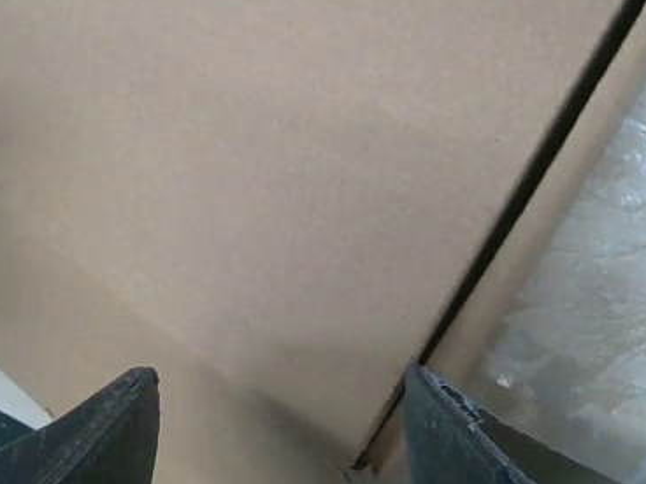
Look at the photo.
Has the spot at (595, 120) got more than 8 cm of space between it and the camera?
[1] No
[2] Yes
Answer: 2
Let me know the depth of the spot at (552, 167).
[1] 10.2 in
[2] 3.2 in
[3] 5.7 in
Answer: 3
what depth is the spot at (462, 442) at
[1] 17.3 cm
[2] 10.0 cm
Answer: 2
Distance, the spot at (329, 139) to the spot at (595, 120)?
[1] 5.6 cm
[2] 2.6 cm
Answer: 1
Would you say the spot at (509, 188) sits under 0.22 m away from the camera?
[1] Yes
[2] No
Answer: 1
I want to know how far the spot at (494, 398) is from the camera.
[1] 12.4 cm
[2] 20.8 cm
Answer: 2
